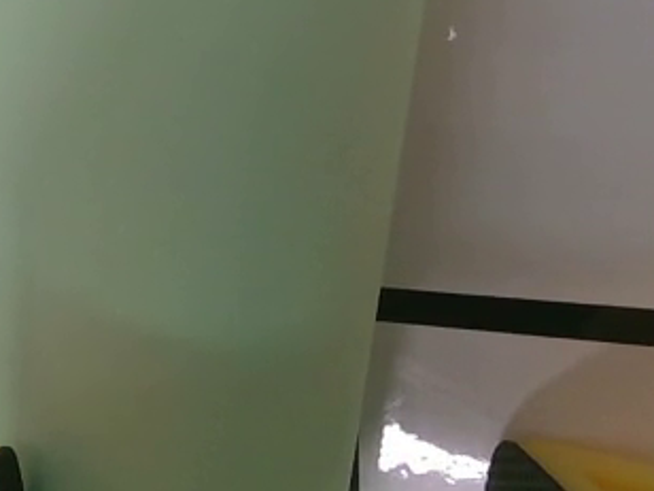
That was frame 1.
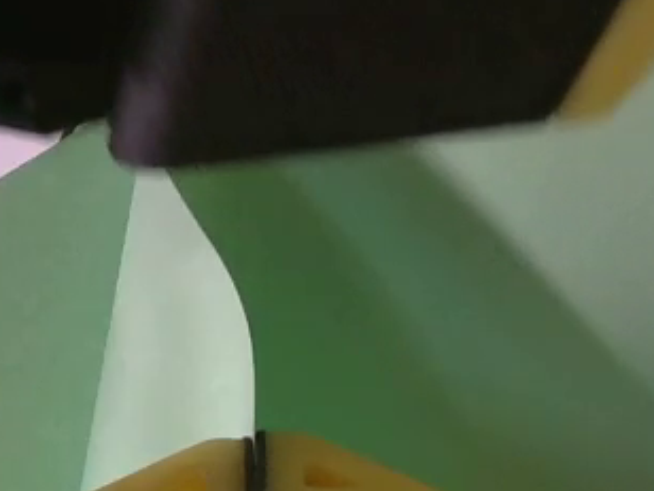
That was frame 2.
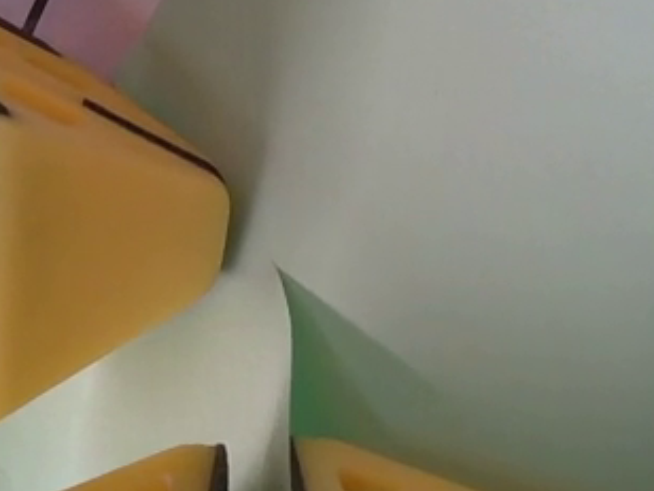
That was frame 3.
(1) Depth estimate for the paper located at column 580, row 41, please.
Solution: 88mm.
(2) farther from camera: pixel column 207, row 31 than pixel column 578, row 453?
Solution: Yes.
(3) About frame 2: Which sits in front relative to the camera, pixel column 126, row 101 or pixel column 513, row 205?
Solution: Pixel column 126, row 101.
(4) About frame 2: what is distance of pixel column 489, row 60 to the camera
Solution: 64mm.
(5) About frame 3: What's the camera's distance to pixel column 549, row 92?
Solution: 90mm.
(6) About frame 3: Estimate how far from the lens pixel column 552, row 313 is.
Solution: 88mm.
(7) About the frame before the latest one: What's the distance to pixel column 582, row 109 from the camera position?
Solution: 69mm.
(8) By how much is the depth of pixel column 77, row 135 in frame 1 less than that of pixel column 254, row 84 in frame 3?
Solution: 24mm.
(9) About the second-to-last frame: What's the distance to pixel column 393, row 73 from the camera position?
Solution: 63mm.
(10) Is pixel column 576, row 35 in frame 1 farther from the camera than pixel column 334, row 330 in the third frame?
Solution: No.
